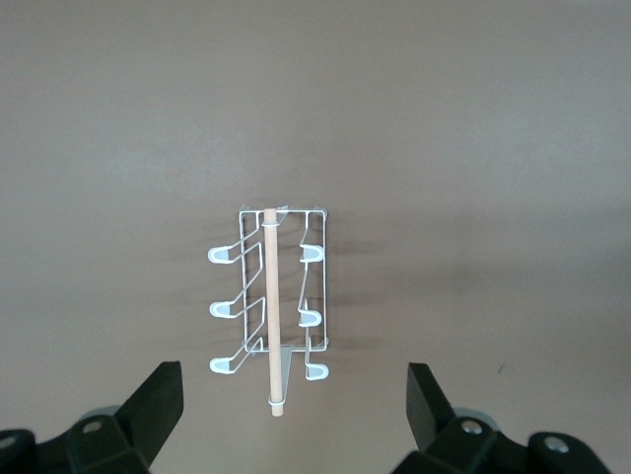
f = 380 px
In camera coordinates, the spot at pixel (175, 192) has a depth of fifty-nine centimetres.
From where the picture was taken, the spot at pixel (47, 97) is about fifty-seven centimetres away.
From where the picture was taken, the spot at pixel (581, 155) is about fifty-nine centimetres away.
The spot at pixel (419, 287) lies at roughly sixty-two centimetres from the camera.
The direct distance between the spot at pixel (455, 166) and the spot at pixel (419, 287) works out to twenty centimetres.
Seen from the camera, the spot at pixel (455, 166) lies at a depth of fifty-nine centimetres.
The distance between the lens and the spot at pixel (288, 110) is fifty-seven centimetres.
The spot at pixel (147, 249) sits sixty-one centimetres from the camera.
